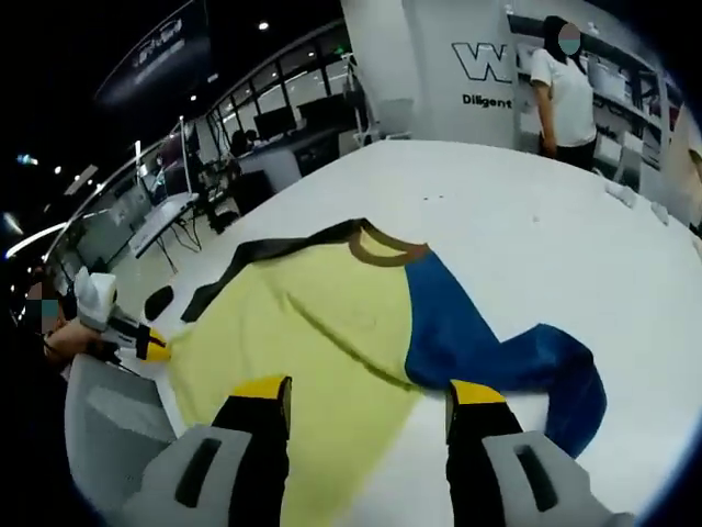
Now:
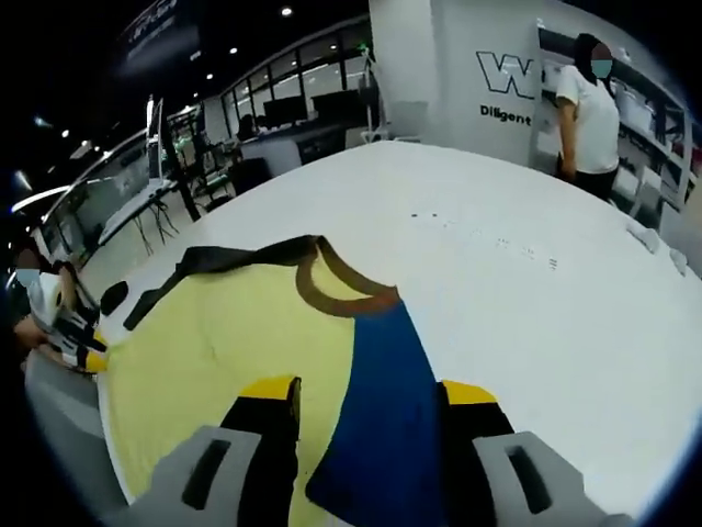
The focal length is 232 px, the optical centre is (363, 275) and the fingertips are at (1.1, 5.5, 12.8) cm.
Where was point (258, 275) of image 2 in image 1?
[316, 252]
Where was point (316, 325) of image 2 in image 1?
[376, 276]
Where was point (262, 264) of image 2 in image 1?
[317, 245]
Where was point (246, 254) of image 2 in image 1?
[299, 240]
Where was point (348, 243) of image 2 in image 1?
[382, 223]
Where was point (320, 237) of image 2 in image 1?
[363, 219]
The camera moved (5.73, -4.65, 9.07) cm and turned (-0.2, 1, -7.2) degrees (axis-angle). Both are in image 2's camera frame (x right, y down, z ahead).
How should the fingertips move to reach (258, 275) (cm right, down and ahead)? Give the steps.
Same point in image 1: (316, 252)
Lens distortion: too large to triangulate
Estimated depth ≈ 27.8 cm
Right of the camera ≈ -13.6 cm
Down from the camera ≈ 0.0 cm
From the fingertips = (right, down, depth) - fingertips = (-13.6, 0.0, 27.8) - (1.1, 5.5, 12.8) = (-14.7, -5.5, 15.0) cm
If I closed now, would that point be between the fingertips? no
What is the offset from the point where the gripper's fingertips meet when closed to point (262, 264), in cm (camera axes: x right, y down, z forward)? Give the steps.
Same point in image 1: (317, 245)
Lens distortion: too large to triangulate
Estimated depth ≈ 29.4 cm
Right of the camera ≈ -13.7 cm
Down from the camera ≈ -1.5 cm
From the fingertips = (right, down, depth) - fingertips = (-13.7, -1.5, 29.4) - (1.1, 5.5, 12.8) = (-14.8, -7.0, 16.6) cm
If I closed now, would that point be between the fingertips? no
